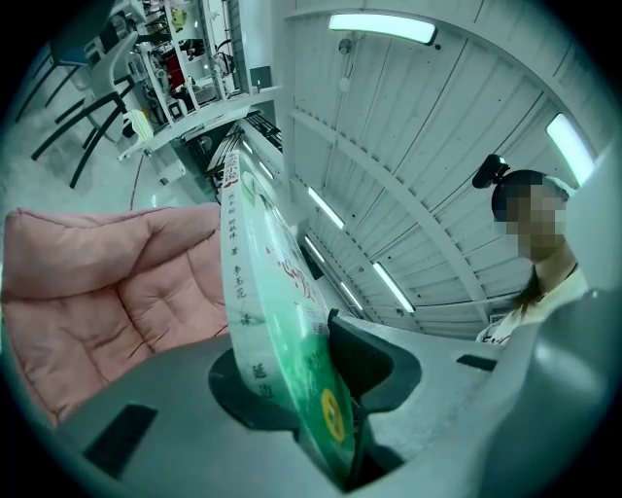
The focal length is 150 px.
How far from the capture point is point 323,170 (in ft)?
9.429

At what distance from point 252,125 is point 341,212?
424.8 cm

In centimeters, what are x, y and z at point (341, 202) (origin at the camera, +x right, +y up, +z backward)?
(63.1, 97.7, -301.3)

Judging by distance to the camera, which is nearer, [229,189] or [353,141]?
[229,189]

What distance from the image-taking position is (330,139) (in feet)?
6.812

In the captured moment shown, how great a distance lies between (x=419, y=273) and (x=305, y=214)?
136.36 inches

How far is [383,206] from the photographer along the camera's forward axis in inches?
85.99

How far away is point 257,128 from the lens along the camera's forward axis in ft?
12.811

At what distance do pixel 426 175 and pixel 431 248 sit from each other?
103.8cm

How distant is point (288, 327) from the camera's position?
6.2 cm

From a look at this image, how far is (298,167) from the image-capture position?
356.1cm

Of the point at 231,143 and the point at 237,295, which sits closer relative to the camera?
the point at 237,295

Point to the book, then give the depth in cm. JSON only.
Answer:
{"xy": [264, 283], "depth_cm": 6.3}

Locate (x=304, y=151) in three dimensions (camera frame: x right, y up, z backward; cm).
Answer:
(-16.2, 219.3, -295.1)

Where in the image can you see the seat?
[106,283]

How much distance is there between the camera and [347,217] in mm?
3144

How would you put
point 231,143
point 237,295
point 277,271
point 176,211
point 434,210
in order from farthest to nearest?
point 231,143 > point 434,210 > point 176,211 > point 277,271 > point 237,295

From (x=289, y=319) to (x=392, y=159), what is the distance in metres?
2.220

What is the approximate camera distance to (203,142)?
285.1 cm
